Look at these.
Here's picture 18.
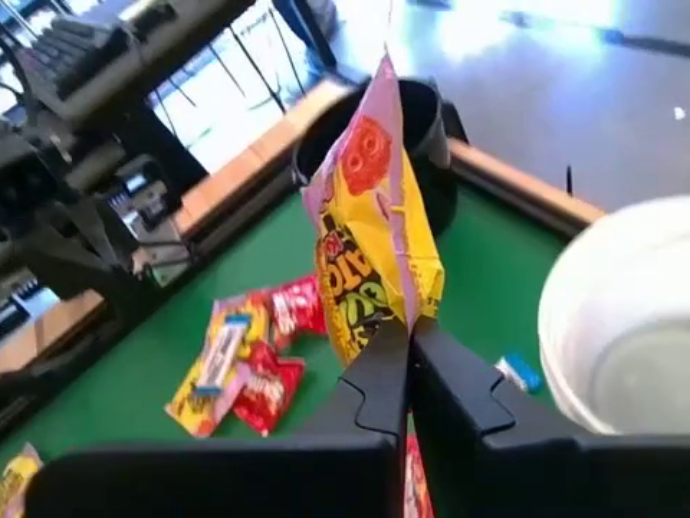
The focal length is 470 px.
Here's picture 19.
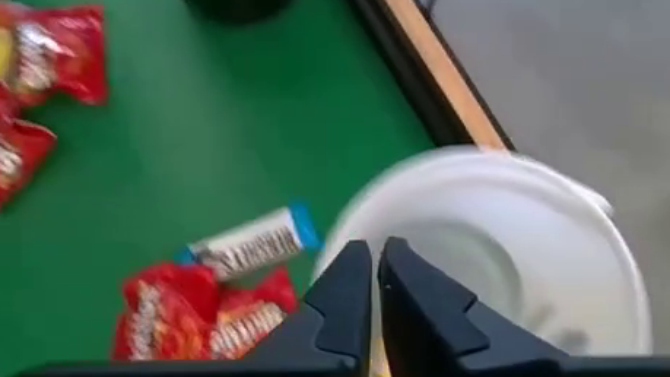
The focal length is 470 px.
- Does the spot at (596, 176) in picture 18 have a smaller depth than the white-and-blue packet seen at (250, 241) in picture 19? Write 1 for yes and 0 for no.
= 0
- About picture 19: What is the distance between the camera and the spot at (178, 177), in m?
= 0.34
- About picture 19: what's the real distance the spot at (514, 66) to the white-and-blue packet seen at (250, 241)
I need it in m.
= 1.17
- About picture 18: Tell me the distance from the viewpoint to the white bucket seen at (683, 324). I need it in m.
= 0.31
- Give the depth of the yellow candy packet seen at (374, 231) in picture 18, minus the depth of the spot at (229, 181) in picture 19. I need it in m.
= -0.23
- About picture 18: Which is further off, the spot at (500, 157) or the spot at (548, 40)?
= spot at (548, 40)
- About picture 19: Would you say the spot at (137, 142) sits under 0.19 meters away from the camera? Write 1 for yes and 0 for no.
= 0
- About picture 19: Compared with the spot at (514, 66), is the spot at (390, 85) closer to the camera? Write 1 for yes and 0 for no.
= 1
